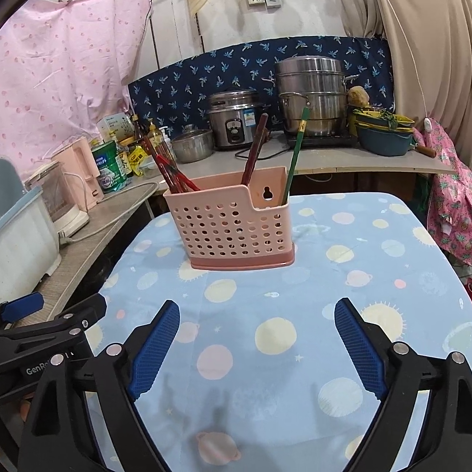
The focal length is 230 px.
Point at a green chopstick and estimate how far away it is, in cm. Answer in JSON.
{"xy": [305, 110], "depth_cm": 27.7}
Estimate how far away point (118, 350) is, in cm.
6.6
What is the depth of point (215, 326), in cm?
29.1
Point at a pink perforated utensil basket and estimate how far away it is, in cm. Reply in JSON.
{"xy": [232, 225], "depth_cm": 32.7}
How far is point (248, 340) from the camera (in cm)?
26.8
